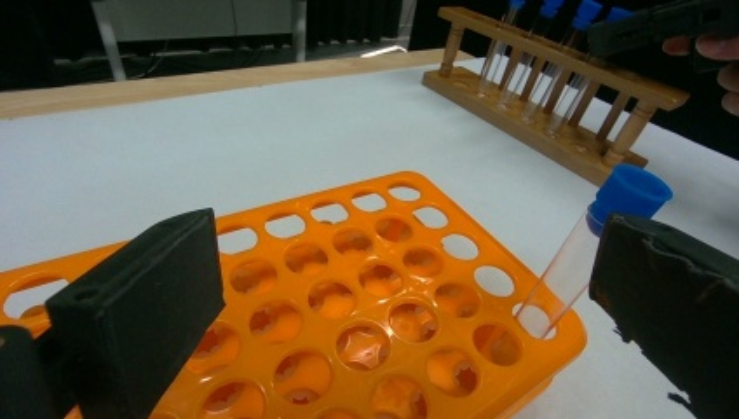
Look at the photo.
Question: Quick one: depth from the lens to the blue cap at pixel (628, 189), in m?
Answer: 0.104 m

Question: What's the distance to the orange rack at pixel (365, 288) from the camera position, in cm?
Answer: 15.8 cm

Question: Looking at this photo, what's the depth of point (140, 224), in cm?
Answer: 22.5 cm

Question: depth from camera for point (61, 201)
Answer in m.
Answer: 0.230 m

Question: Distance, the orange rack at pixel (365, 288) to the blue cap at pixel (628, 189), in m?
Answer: 0.099 m

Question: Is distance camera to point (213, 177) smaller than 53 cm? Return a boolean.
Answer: true

